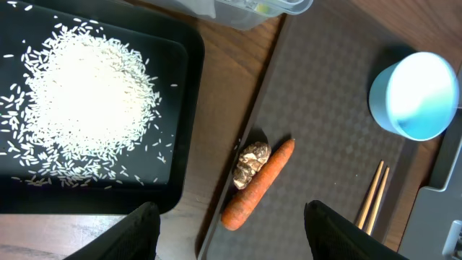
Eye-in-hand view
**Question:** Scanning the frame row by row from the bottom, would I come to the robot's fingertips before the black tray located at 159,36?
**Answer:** Yes.

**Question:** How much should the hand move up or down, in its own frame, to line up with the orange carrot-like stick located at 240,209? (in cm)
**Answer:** The gripper's vertical error to the orange carrot-like stick located at 240,209, expressed in its own frame, is 12.6 centimetres down.

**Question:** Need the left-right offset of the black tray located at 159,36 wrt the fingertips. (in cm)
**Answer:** For the black tray located at 159,36: 7.6 centimetres to the left.

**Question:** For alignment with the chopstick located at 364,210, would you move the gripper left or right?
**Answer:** Should be right.

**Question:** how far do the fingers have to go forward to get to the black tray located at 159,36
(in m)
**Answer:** It's 0.191 metres.

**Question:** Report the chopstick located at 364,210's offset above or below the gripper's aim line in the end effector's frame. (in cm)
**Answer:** In the gripper's frame, the vertical correction needed to align with the chopstick located at 364,210 is 20.3 centimetres down.

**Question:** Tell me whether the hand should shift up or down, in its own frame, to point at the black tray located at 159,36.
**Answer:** In the tool frame, the vertical direction toward the black tray located at 159,36 is up.

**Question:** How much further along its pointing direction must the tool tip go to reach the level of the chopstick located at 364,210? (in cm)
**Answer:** Roughly 20.5 centimetres.

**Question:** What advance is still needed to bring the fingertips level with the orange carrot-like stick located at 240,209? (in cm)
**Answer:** 13.0 centimetres or so.

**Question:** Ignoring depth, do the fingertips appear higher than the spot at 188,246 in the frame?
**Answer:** Yes.

